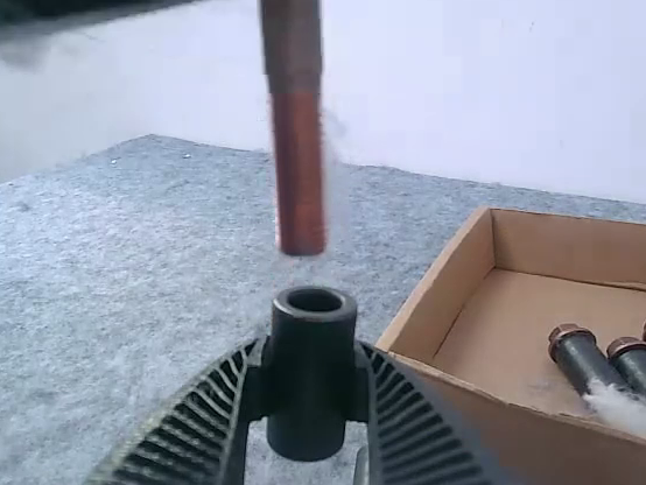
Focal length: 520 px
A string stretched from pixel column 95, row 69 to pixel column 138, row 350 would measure 56.9 cm.
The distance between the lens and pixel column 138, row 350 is 28.5 cm.
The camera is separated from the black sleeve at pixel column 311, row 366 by 11.1 cm.
